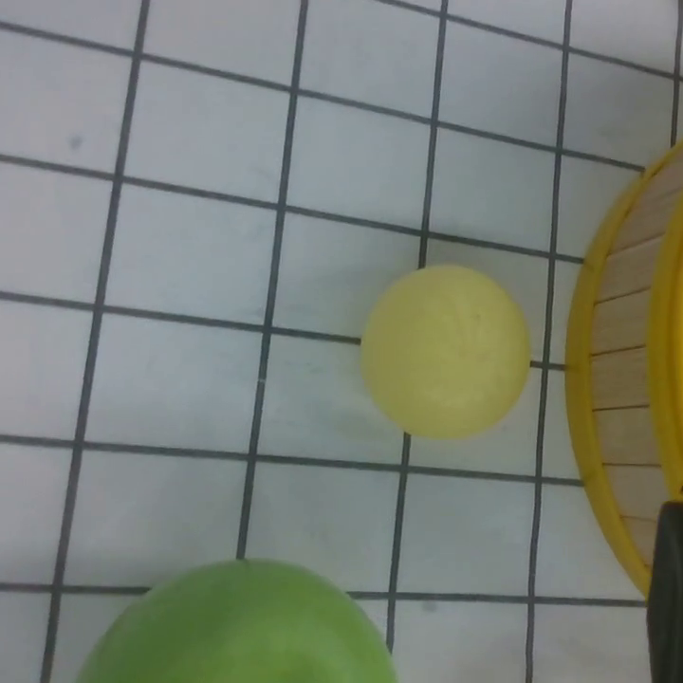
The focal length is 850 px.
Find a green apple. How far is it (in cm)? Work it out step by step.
Location: (247, 622)
Edges: (116, 621), (370, 621)
Apparent size = 370 - 116 = 254 px
True size ~ 6.0 cm
Depth = focal length * true size / apparent size = 850 * 6.0 / 254 = 20.1 cm
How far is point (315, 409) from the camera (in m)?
0.268
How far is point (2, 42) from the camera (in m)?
0.251
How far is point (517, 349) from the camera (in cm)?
26.3
